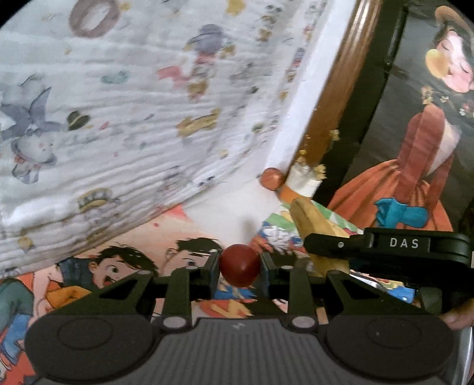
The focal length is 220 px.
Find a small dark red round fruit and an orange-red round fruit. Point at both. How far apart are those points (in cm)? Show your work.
Small dark red round fruit: pixel (239, 262), depth: about 13.9 cm
Orange-red round fruit: pixel (272, 178), depth: about 58.2 cm
Offset across the image: about 14.0 cm
Depth offset = 58.2 - 13.9 = 44.3 cm
Straight-line distance = sqrt(offset across the image^2 + depth offset^2) = sqrt(14.0^2 + 44.3^2) = 46.5 cm
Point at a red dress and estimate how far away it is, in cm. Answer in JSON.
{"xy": [397, 178], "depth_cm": 66.4}
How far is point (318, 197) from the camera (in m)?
0.837
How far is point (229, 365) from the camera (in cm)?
4.2
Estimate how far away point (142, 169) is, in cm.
20.0
